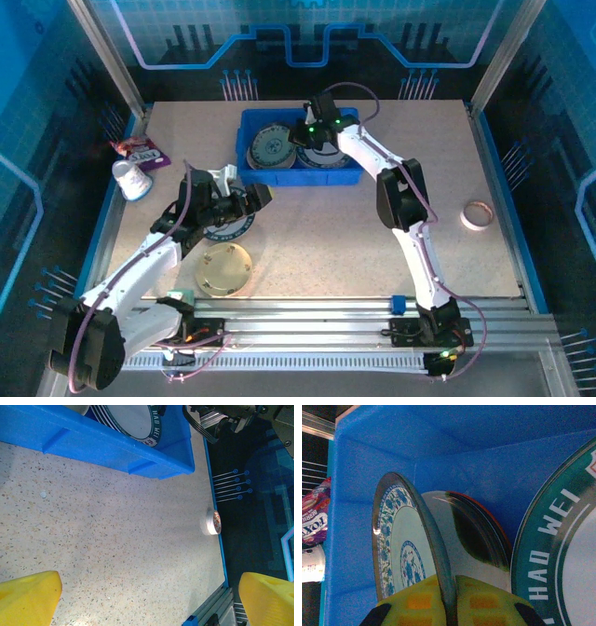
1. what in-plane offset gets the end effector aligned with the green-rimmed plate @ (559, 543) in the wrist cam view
The offset is 0.066 metres to the right and 0.010 metres up.
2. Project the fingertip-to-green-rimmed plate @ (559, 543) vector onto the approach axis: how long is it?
0.023 metres along the approach axis.
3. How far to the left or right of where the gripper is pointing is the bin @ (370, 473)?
Close to 0.087 metres to the left.
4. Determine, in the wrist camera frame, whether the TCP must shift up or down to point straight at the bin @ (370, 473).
Up, as the camera sees it.
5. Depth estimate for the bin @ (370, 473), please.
I'd say 0.192 metres.
